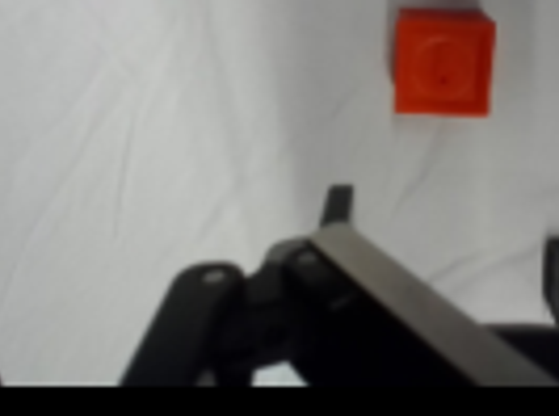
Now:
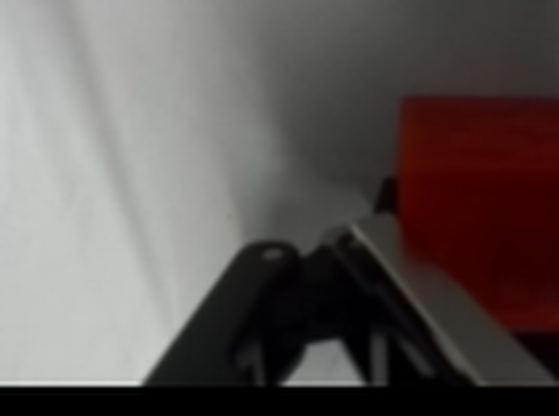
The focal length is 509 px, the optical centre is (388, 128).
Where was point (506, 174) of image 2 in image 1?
[421, 24]
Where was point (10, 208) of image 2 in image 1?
[200, 60]
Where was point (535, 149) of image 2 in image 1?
[435, 19]
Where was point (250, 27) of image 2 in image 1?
out of view
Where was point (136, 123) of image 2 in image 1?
[265, 19]
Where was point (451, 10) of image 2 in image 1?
out of view
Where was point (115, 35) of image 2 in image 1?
out of view
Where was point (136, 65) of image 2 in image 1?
out of view
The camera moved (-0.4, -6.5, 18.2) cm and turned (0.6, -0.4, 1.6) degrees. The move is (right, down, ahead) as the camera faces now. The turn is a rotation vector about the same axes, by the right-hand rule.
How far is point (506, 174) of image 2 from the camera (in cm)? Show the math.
Same point in image 1: (421, 24)
Lens distortion: small
Corrected for the turn = (421, 24) rotated by (-0.6, 0.4, -1.6) degrees = (422, 29)
Disparity in y = 29 - 174 = -145 px
Pixels from centre = 29 - 128 = -99 px
Depth = (focal length · move down - pixels from centre · move ahead) / disparity = (509 · (-6.5) - (-99) · 18.2) / (-145) = (-3308.5 - (-1801.8)) / (-145) = -1506.7 / (-145) = 10.4 cm
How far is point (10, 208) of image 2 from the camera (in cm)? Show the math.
Same point in image 1: (200, 60)
Lens distortion: small
Corrected for the turn = (200, 60) rotated by (-0.6, 0.4, -1.6) degrees = (203, 71)
Disparity in x = 203 - 10 = 193 px
Pixels from centre = 203 - 388 = -185 px
Depth = (focal length · move right - pixels from centre · move ahead) / disparity = (509 · (-0.4) - (-185) · 18.2) / 193 = (-203.6 - (-3367)) / 193 = 3163.4 / 193 = 16.4 cm
